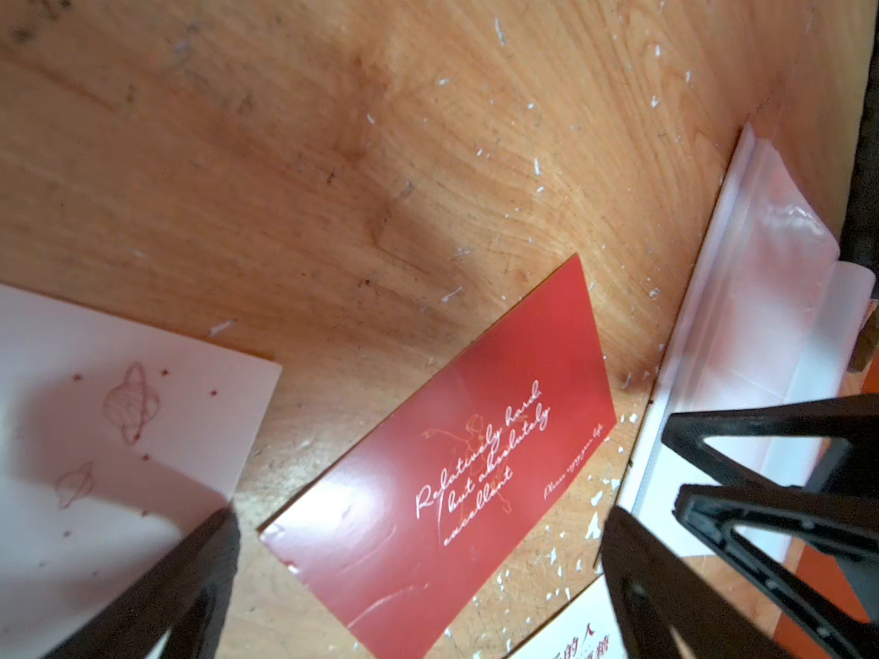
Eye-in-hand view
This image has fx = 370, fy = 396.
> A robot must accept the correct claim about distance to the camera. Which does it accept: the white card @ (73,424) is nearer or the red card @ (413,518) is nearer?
The white card is nearer
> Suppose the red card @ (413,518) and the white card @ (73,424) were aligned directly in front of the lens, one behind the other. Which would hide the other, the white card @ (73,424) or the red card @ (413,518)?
The white card
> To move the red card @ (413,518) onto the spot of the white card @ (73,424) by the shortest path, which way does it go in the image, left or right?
Left
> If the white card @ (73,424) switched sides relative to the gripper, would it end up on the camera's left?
No
